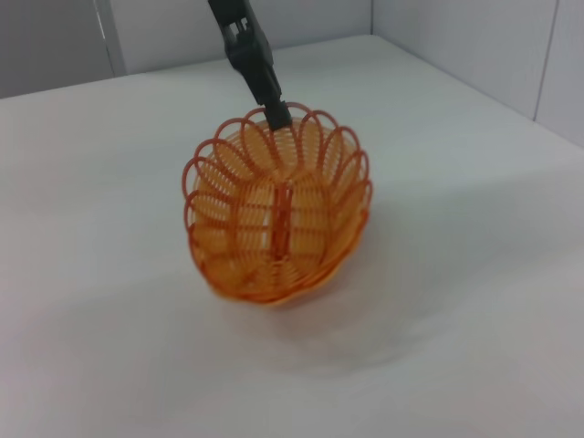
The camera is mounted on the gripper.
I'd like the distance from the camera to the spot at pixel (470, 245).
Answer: 17.0 inches.
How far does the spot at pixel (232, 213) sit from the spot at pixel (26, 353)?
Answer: 6.7 inches.
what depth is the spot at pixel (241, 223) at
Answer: 16.8 inches.
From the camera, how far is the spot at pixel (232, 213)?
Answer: 16.9 inches.
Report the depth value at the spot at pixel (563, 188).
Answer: 19.5 inches.
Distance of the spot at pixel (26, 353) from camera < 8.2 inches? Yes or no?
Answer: No.
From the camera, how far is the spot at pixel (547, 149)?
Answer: 21.9 inches.
